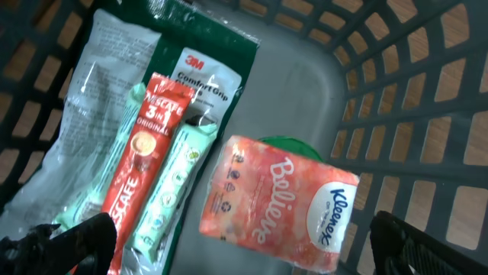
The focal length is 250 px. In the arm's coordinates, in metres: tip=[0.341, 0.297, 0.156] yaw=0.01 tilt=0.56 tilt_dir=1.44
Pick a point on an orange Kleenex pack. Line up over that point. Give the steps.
Orange Kleenex pack: at (278, 207)
Spot straight below the gripper: (238, 212)
Gap right in the picture ≈ 0.020 m
Gap up in the picture ≈ 0.002 m
Picture right, in the arm's axes = (cos(yaw), sin(yaw)) = (cos(0.01), sin(0.01)) = (1.000, 0.010)
Picture up, in the arm's axes = (-sin(yaw), cos(yaw)) = (-0.010, 1.000)
Move = gap right × picture right + gap up × picture up = 0.020 × (1.000, 0.010) + 0.002 × (-0.010, 1.000) = (0.020, 0.002) m
Target = tip + move = (0.341, 0.297) + (0.020, 0.002) = (0.361, 0.299) m
Distance to move = √(0.020² + 0.002²) = 0.02010 m
Already lined up (within 0.02 m)? 0.02010 ≥ 0.02, so no
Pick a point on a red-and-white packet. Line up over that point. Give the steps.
Red-and-white packet: at (168, 95)
Spot straight below the gripper: (238, 212)
Gap right in the picture ≈ -0.047 m
Gap up in the picture ≈ 0.071 m
Picture right, in the arm's axes = (cos(yaw), sin(yaw)) = (cos(0.01), sin(0.01)) = (1.000, 0.010)
Picture up, in the arm's axes = (-sin(yaw), cos(yaw)) = (-0.010, 1.000)
Move = gap right × picture right + gap up × picture up = -0.047 × (1.000, 0.010) + 0.071 × (-0.010, 1.000) = (-0.048, 0.071) m
Target = tip + move = (0.341, 0.297) + (-0.048, 0.071) = (0.293, 0.368) m
Distance to move = √((-0.048)² + 0.071²) = 0.086 m
Already lined up (within 0.02 m)? 0.086 ≥ 0.02, so no
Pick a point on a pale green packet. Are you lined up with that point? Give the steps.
Pale green packet: at (195, 137)
Spot straight below the gripper: (238, 212)
Gap right in the picture ≈ -0.030 m
Gap up in the picture ≈ 0.042 m
Picture right, in the arm's axes = (cos(yaw), sin(yaw)) = (cos(0.01), sin(0.01)) = (1.000, 0.010)
Picture up, in the arm's axes = (-sin(yaw), cos(yaw)) = (-0.010, 1.000)
Move = gap right × picture right + gap up × picture up = -0.030 × (1.000, 0.010) + 0.042 × (-0.010, 1.000) = (-0.030, 0.042) m
Target = tip + move = (0.341, 0.297) + (-0.030, 0.042) = (0.311, 0.339) m
Distance to move = √((-0.030)² + 0.042²) = 0.052 m
Lined up (within 0.02 m)? 0.052 ≥ 0.02, so no
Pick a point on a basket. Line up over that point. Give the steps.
Basket: at (402, 48)
Spot straight below the gripper: (238, 212)
Gap right in the picture ≈ 0.115 m
Gap up in the picture ≈ 0.103 m
Picture right, in the arm's axes = (cos(yaw), sin(yaw)) = (cos(0.01), sin(0.01)) = (1.000, 0.010)
Picture up, in the arm's axes = (-sin(yaw), cos(yaw)) = (-0.010, 1.000)
Move = gap right × picture right + gap up × picture up = 0.115 × (1.000, 0.010) + 0.103 × (-0.010, 1.000) = (0.114, 0.104) m
Target = tip + move = (0.341, 0.297) + (0.114, 0.104) = (0.455, 0.401) m
Distance to move = √(0.114² + 0.104²) = 0.154 m
Already lined up (within 0.02 m)? 0.154 ≥ 0.02, so no
